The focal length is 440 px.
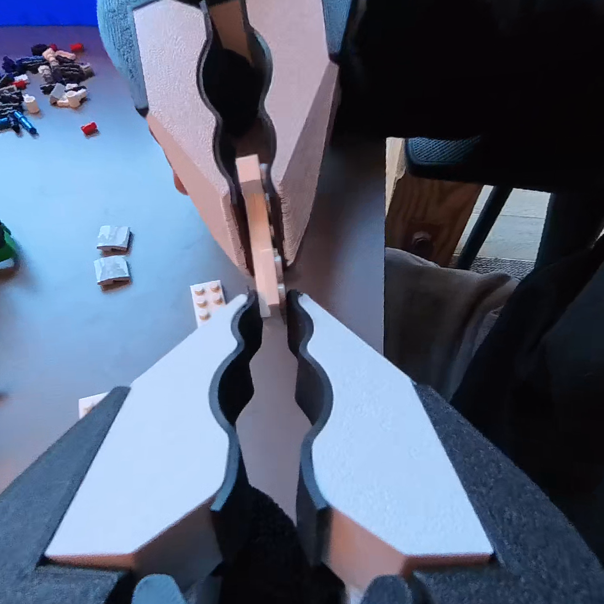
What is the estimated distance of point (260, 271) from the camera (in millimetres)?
138

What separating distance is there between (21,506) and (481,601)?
2.72 inches

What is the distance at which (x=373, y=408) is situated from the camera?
0.293 feet

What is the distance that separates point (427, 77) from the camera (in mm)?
270

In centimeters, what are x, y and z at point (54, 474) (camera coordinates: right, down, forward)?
(-4.2, 3.0, 7.0)

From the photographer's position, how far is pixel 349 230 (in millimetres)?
263

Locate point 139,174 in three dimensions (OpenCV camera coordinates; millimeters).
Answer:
(-105, -78, 289)

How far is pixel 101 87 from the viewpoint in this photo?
348mm

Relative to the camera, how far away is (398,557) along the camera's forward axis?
2.40 inches

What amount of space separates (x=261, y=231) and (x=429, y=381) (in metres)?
0.284

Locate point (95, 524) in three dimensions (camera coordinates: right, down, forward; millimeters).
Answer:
(-32, 34, 63)

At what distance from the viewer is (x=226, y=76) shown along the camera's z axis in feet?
0.632

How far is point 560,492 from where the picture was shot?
8.34 inches

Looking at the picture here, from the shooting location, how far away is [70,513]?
0.210 feet
